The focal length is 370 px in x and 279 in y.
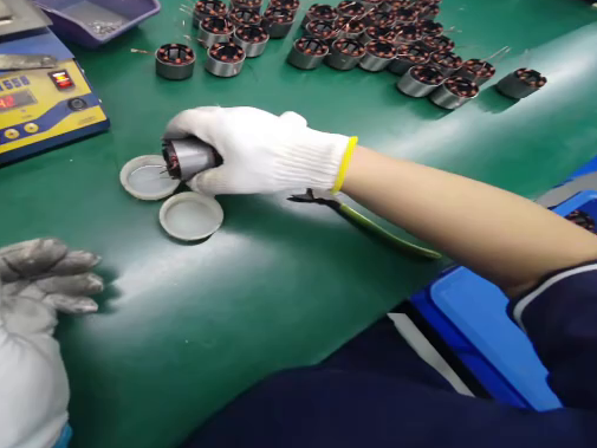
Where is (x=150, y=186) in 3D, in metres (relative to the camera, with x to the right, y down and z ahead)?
(-0.131, -0.041, 0.316)

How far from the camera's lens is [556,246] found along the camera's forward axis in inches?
10.89

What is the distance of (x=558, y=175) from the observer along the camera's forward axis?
47.8cm

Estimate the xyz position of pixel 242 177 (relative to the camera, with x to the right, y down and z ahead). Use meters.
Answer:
(-0.039, -0.042, 0.258)

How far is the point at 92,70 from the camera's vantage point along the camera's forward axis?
1.197ft

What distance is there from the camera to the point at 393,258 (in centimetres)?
36.9

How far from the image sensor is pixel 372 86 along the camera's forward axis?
1.552 feet

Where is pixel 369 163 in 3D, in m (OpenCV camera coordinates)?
(0.047, -0.054, 0.255)

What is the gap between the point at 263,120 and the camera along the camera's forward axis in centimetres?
25.7

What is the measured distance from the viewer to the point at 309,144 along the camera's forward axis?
0.813 ft

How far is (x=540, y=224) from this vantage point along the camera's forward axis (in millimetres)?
276

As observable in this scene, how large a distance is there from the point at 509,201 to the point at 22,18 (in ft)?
1.367

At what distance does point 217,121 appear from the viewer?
24.1 cm
